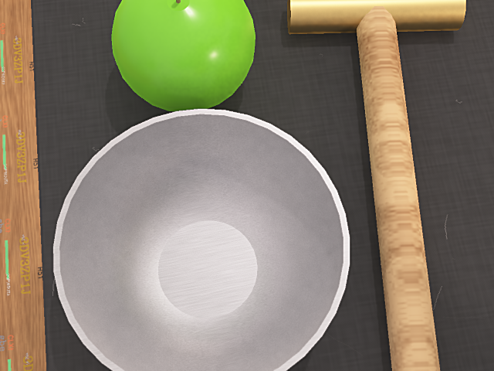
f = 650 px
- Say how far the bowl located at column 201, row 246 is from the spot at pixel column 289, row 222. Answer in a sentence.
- The straight-line distance between the bowl located at column 201, row 246 and the spot at pixel column 289, row 222 is 5.3 cm.
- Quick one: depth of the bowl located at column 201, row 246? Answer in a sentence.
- The distance between the lens and the bowl located at column 201, row 246 is 37.3 cm.
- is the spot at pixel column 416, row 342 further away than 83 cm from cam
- no
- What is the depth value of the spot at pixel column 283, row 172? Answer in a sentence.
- Looking through the camera, the spot at pixel column 283, row 172 is about 35.6 cm away.
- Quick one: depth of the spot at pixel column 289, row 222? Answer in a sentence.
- The spot at pixel column 289, row 222 appears at a camera distance of 36.4 cm.
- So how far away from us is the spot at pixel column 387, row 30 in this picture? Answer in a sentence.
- From the lens, the spot at pixel column 387, row 30 is about 39.9 cm away.
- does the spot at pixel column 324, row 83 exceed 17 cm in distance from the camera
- yes
